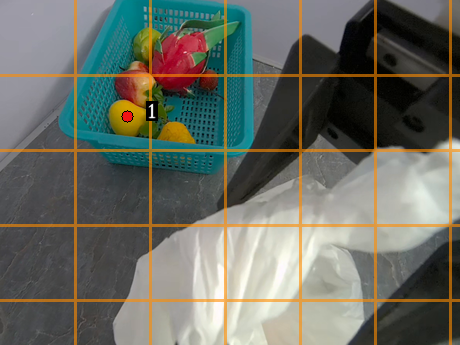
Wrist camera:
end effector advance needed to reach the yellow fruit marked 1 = 14.5 inches
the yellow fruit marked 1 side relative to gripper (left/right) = Left
